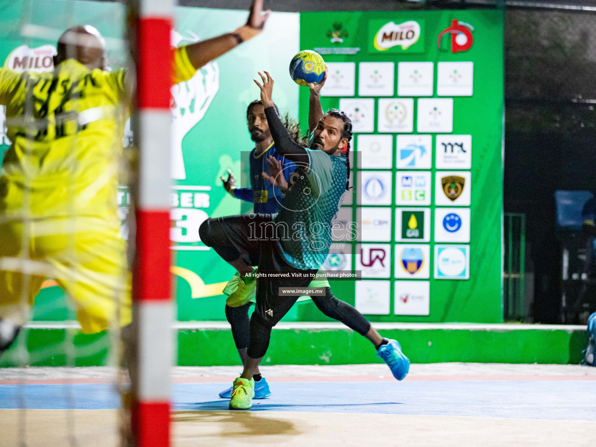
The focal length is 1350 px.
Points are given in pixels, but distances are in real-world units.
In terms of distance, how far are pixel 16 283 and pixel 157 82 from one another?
1821 millimetres

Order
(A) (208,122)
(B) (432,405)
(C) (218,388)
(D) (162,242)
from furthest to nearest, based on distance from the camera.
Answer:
1. (A) (208,122)
2. (C) (218,388)
3. (B) (432,405)
4. (D) (162,242)

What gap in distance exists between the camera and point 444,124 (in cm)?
1465

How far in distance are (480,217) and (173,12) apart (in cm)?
1129

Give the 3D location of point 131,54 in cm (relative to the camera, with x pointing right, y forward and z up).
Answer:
(-48, 391, 49)

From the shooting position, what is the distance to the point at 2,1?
532 inches

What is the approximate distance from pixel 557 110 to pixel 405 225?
2.92 meters

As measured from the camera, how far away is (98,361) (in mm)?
12254

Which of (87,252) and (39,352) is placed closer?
(87,252)

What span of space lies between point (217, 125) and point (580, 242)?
4.63 metres

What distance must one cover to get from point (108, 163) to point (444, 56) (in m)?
9.64

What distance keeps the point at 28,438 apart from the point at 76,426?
542mm

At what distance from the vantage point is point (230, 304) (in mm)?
8579

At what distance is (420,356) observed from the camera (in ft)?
43.1

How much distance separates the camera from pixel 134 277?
11.6 ft

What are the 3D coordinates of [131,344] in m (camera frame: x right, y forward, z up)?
(-0.45, 3.67, -0.33)

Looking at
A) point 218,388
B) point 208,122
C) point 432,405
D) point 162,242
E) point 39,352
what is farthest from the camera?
point 208,122

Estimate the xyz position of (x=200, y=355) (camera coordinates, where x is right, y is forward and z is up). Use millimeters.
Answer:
(-909, 12533, -1231)

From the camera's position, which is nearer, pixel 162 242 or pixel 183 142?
pixel 162 242

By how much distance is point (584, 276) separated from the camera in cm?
1577

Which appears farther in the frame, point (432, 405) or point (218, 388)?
point (218, 388)

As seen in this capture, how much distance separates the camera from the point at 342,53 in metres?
14.7

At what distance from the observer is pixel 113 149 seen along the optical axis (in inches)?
212
